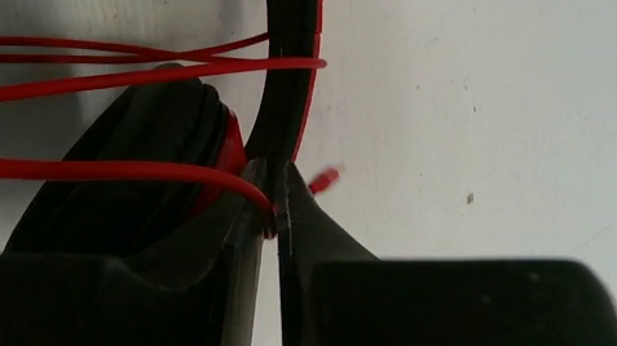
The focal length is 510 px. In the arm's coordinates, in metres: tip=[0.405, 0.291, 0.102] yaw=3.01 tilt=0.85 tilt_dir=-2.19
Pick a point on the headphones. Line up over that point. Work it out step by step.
Headphones: at (128, 212)
Where the gripper would land: (191, 129)
Offset right in the image ≈ -0.041 m
Offset up in the image ≈ -0.004 m
Image right, in the arm's axes = (cos(yaw), sin(yaw)) = (cos(3.01), sin(3.01)) = (-0.991, 0.131)
Image up, in the arm's axes = (-sin(yaw), cos(yaw)) = (-0.131, -0.991)
Move = offset right · image right + offset up · image up = -0.041 · (-0.991, 0.131) + (-0.004) · (-0.131, -0.991) = (0.041, -0.001) m
Target = tip + move = (0.405, 0.291) + (0.041, -0.001) = (0.446, 0.290) m
Distance to move = √(0.041² + (-0.001)²) = 0.041 m
Lined up before the move (within 0.02 m)? 0.041 ≥ 0.02, so no
